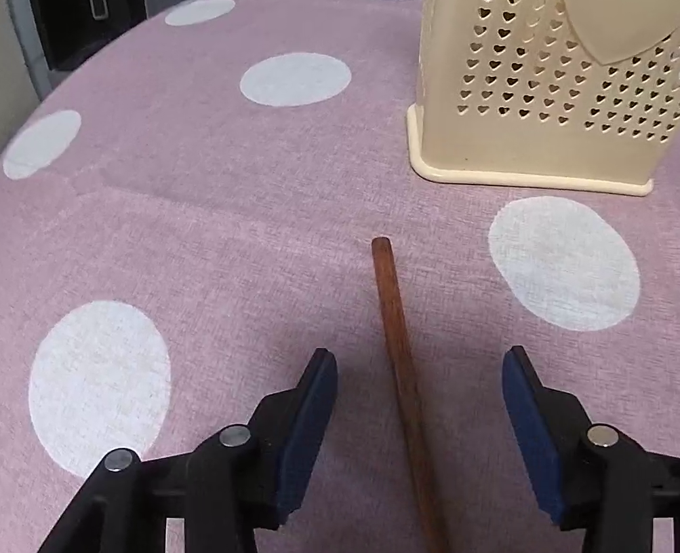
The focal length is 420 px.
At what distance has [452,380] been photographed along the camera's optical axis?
0.127 meters

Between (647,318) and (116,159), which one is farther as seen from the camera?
(116,159)

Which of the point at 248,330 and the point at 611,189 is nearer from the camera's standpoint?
the point at 248,330

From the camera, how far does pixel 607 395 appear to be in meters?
0.117

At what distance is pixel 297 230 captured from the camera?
164mm

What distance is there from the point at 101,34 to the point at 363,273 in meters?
0.754

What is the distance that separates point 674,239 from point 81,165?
0.318m

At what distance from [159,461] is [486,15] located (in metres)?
0.158

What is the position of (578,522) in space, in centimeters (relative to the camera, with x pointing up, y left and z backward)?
(-4.7, -4.1, -5.8)

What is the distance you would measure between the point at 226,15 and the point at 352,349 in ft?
1.075

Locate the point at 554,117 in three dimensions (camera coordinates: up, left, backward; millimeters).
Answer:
(65, -85, -143)

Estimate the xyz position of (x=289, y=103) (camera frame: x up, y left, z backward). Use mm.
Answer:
(95, 31, -217)

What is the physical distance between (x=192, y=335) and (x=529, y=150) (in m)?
0.155

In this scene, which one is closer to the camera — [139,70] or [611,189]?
[611,189]

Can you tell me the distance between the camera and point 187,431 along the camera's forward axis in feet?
0.399

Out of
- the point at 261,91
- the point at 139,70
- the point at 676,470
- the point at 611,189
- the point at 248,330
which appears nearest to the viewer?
the point at 676,470

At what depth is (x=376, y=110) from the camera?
0.688ft

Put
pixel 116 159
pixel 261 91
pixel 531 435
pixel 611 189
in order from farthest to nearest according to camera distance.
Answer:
1. pixel 261 91
2. pixel 116 159
3. pixel 611 189
4. pixel 531 435

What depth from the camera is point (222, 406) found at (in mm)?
126

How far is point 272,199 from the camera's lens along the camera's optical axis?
0.574 feet

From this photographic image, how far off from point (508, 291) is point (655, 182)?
0.128 meters

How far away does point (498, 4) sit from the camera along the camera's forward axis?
10.7 cm

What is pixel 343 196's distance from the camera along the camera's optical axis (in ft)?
0.571
